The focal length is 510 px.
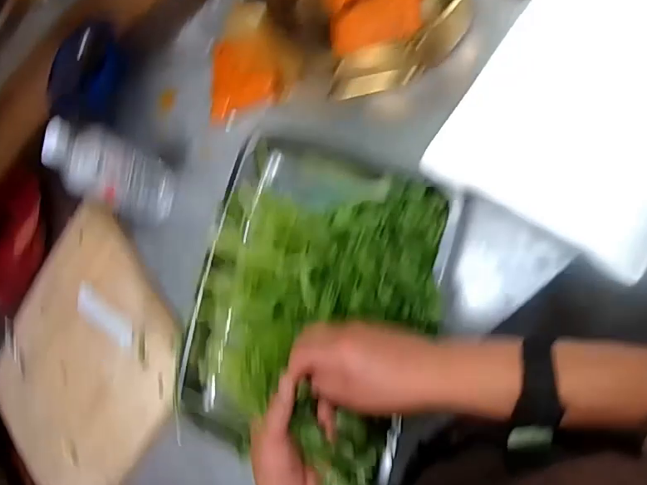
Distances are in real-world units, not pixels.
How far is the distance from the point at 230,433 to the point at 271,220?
283mm

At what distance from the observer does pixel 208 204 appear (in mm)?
742

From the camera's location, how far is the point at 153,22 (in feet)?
2.67

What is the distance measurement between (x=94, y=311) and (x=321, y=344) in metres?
0.49

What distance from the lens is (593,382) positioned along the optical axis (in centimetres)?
32.1

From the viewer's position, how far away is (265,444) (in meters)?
0.41

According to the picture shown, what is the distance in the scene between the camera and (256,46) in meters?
0.63

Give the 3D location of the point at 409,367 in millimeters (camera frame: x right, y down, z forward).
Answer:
(58, 90, 359)

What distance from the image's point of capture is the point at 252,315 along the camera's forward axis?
612 millimetres

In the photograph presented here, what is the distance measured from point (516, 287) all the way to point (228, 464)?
44.1 centimetres

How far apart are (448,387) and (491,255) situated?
24.5cm

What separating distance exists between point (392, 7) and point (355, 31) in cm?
5.8

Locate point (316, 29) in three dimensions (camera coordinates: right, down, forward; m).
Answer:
(-0.024, -0.296, 0.687)

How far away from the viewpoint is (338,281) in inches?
19.88

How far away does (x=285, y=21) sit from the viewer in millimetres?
693

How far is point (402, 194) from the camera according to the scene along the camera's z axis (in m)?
0.59

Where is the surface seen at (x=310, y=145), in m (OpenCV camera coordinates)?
(-0.018, -0.123, 0.659)
